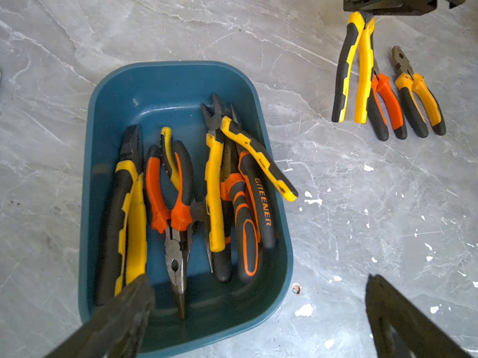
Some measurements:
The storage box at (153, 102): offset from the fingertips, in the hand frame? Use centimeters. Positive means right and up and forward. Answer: [-12.5, 1.9, 21.3]
